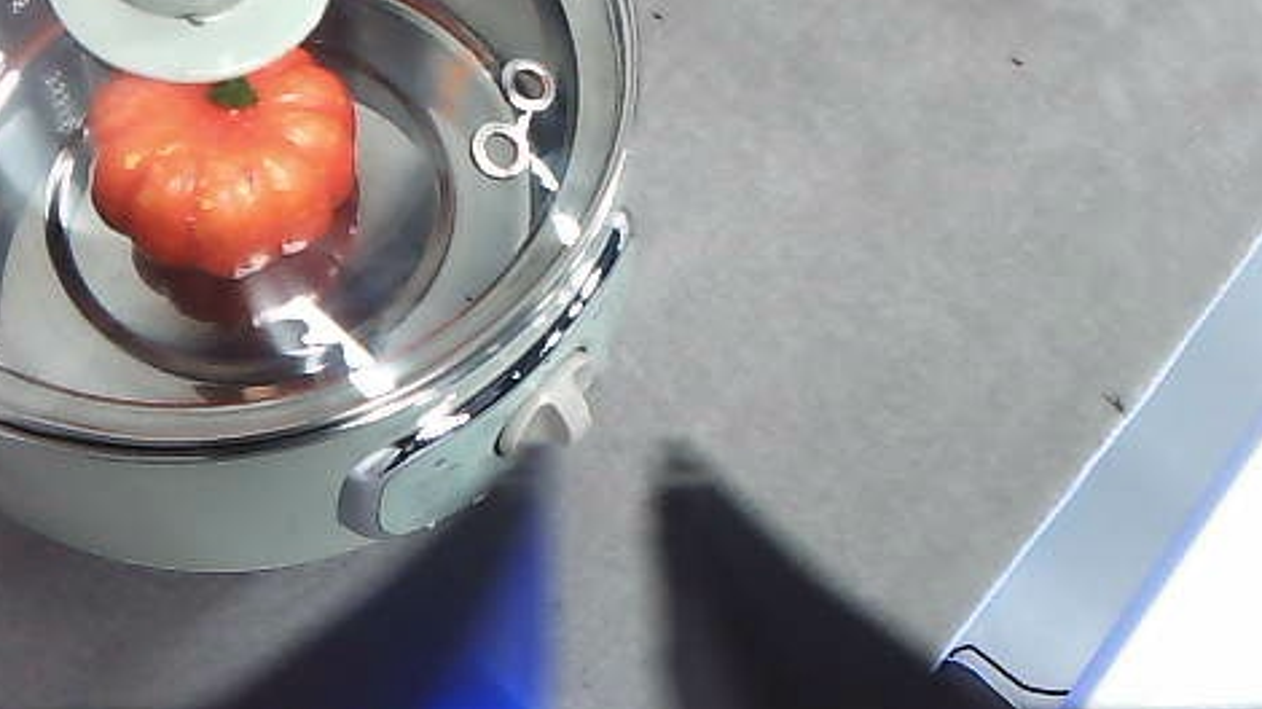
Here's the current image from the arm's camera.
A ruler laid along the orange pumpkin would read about eight centimetres.
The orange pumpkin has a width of five centimetres.
